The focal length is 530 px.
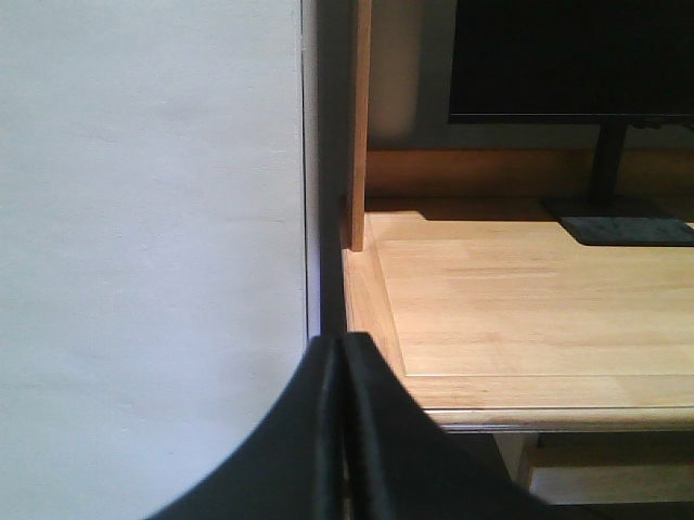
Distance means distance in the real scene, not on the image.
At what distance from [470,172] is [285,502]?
87.3 cm

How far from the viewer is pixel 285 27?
58.8 cm

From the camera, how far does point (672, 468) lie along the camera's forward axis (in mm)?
466

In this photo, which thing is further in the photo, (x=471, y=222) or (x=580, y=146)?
(x=580, y=146)

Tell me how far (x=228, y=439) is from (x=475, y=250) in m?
0.467

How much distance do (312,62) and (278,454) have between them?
0.613 meters

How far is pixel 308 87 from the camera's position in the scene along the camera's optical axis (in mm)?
636

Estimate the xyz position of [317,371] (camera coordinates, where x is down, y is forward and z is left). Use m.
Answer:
(0.025, 0.100, 0.003)

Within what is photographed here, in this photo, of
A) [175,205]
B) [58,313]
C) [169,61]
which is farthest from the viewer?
[58,313]

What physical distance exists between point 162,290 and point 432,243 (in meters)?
0.369

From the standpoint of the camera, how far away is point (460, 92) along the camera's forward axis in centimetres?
69.8

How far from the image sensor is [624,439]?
469mm

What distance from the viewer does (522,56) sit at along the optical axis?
681mm

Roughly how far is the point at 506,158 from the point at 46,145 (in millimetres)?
667

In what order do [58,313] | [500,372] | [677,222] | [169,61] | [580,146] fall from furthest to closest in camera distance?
[580,146], [677,222], [58,313], [169,61], [500,372]

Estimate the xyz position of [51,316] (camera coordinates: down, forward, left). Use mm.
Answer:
(110, 734, 384)

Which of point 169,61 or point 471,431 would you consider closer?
point 471,431

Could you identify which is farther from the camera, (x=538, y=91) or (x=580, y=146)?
(x=580, y=146)

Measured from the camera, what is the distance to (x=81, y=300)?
725 millimetres

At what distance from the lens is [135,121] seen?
24.76 inches

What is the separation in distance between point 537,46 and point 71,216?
2.028ft

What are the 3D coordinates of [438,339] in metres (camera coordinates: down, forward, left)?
(0.100, 0.518, -0.099)

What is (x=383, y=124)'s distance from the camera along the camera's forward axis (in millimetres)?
901
